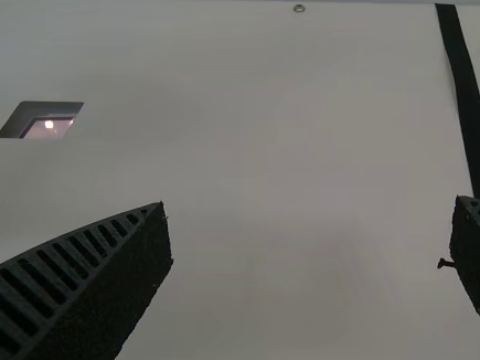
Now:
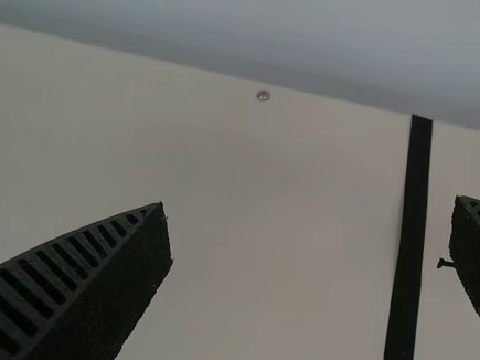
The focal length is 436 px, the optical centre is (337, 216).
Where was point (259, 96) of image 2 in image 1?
[295, 9]
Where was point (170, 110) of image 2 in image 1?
[219, 30]
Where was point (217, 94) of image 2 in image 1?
[258, 14]
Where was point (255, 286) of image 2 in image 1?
[331, 132]
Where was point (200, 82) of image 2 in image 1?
[240, 9]
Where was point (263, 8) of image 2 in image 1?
out of view
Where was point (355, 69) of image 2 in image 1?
out of view
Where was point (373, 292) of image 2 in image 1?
[441, 122]
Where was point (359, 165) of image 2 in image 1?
[399, 41]
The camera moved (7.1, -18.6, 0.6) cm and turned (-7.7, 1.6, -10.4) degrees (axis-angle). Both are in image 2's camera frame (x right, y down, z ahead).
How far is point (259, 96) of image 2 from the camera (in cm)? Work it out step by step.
In image 1: (295, 9)
Lens distortion: small
With the camera's turn undone = (295, 9) rotated by (7.7, -1.6, 10.4) degrees = (326, -74)
Shift in y = -74 - 96 = -170 px
Pixels from centre = -74 - 216 = -290 px
Depth = (focal length * move down - pixels from centre * move ahead) / shift = (436 * (-18.6) - (-290) * 0.6) / (-170) = (-8109.6 - (-174)) / (-170) = -7935.6 / (-170) = 46.7 cm
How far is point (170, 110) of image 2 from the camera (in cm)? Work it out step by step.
In image 1: (219, 30)
Lens distortion: small
With the camera's turn undone = (219, 30) rotated by (7.7, -1.6, 10.4) degrees = (241, -67)
Shift in y = -67 - 110 = -177 px
Pixels from centre = -67 - 216 = -283 px
Depth = (focal length * move down - pixels from centre * move ahead) / shift = (436 * (-18.6) - (-283) * 0.6) / (-177) = (-8109.6 - (-169.8)) / (-177) = -7939.8 / (-177) = 44.9 cm
